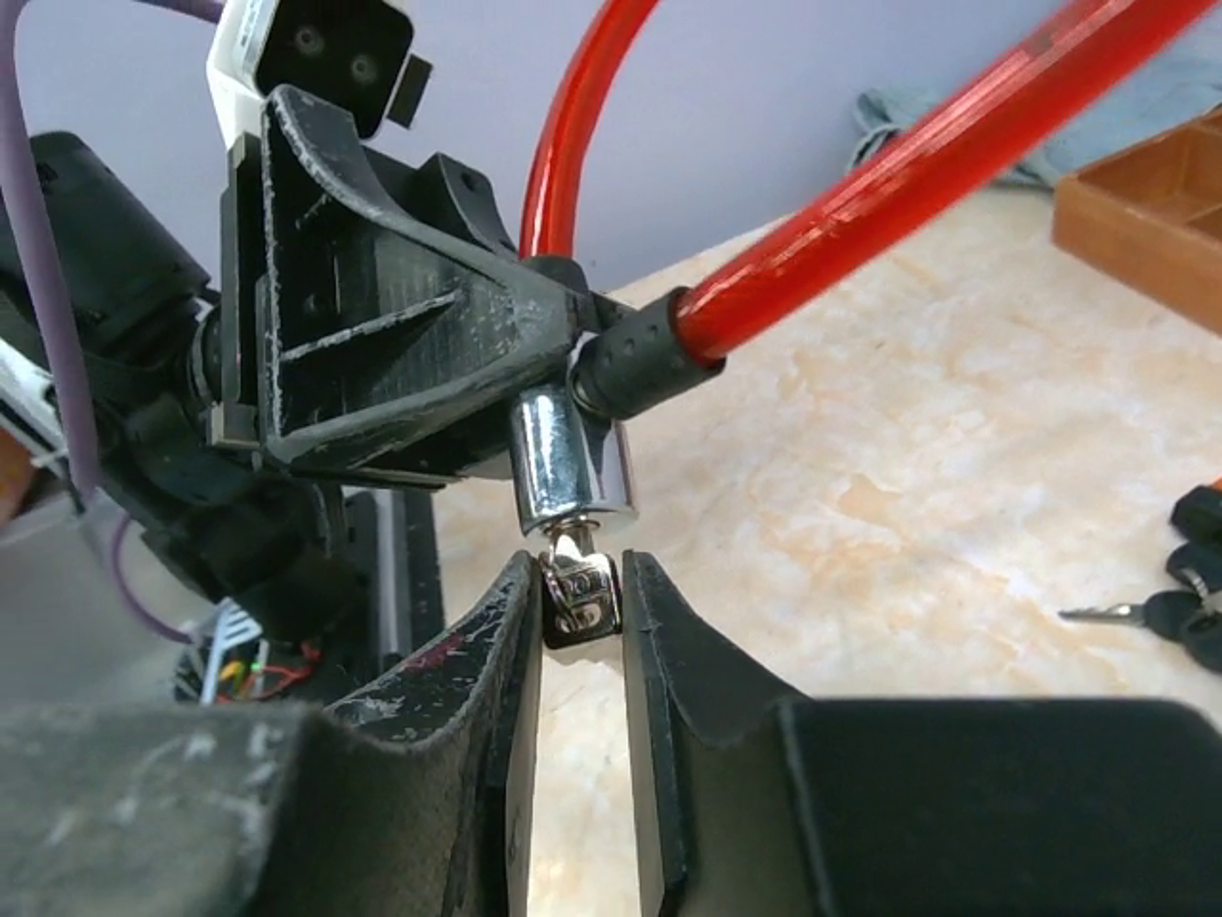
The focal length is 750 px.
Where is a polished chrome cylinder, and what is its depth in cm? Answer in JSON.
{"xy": [569, 453], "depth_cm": 14.2}
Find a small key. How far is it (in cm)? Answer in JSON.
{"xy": [1165, 612], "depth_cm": 30.1}
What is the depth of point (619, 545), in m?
0.43
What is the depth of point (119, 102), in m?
0.53
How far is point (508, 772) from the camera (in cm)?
7.2
